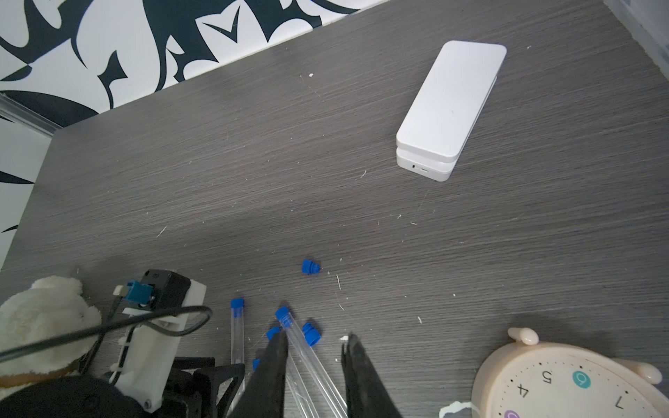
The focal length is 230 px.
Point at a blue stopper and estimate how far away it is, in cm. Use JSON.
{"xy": [310, 267], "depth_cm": 28.5}
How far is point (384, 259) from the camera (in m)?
0.274
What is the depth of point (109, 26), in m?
0.453
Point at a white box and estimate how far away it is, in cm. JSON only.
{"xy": [437, 125], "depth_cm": 25.0}
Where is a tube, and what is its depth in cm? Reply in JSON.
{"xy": [293, 333], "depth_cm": 27.2}
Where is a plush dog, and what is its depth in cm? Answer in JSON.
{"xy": [50, 311], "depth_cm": 29.4}
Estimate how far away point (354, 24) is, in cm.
42.9
